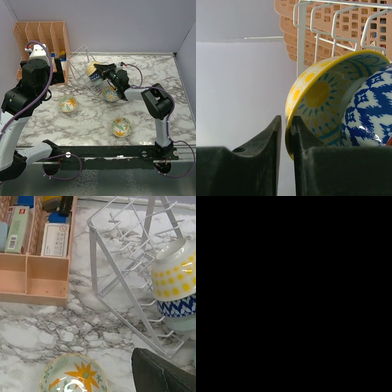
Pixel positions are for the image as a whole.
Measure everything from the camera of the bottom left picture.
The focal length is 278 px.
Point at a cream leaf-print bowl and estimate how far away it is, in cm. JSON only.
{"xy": [74, 387], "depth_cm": 52.2}
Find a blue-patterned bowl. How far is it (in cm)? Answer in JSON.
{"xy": [186, 304], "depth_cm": 44.3}
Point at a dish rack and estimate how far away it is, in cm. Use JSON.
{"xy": [94, 259], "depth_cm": 48.8}
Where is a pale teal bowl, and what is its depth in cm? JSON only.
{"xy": [193, 321], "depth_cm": 45.8}
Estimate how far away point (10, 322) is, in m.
0.579
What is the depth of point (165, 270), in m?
0.430
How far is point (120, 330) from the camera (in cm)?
57.4
